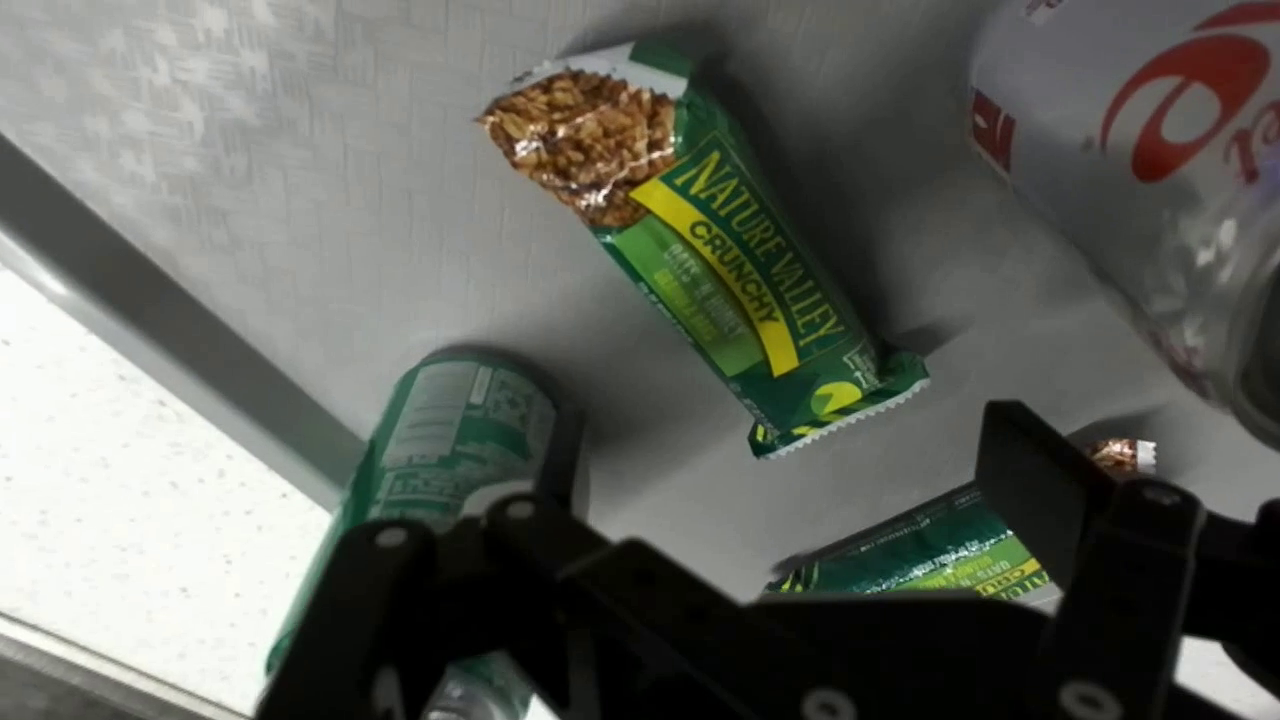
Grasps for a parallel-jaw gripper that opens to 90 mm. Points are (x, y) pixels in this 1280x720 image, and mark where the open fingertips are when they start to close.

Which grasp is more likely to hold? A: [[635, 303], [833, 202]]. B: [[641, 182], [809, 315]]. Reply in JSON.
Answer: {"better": "A", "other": "too_narrow"}

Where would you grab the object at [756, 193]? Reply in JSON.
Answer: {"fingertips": [[627, 303], [827, 176]]}

